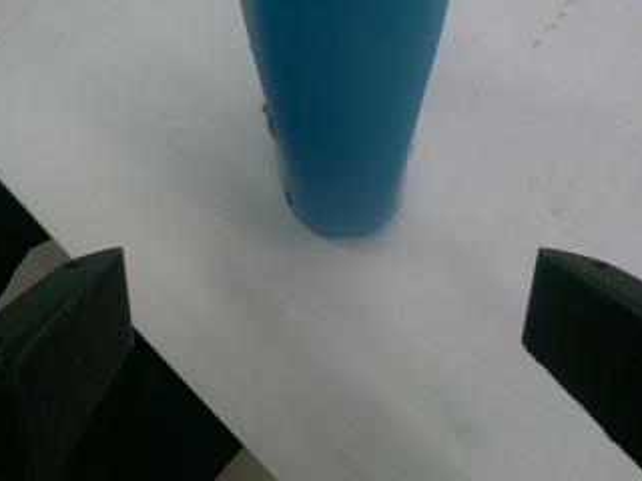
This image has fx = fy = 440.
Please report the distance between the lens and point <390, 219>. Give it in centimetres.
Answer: 16.6 centimetres
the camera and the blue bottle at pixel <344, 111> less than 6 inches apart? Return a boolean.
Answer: True
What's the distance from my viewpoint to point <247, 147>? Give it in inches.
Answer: 7.5 inches
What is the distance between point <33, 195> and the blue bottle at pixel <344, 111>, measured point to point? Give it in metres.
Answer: 0.164 metres
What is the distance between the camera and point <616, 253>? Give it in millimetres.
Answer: 166 millimetres
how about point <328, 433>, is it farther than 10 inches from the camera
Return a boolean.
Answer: False
